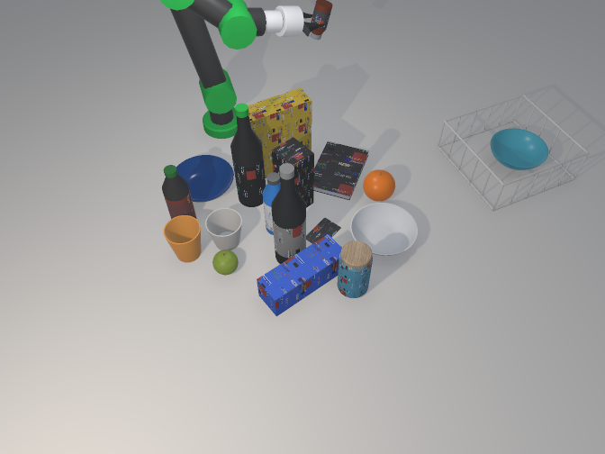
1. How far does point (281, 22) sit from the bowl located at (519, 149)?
Roughly 2.5 feet in a straight line.
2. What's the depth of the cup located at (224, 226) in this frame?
Roughly 4.5 feet from the viewpoint.
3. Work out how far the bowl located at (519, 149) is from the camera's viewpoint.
Somewhere near 5.1 feet.
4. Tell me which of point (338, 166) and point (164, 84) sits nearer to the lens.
I'd say point (338, 166).
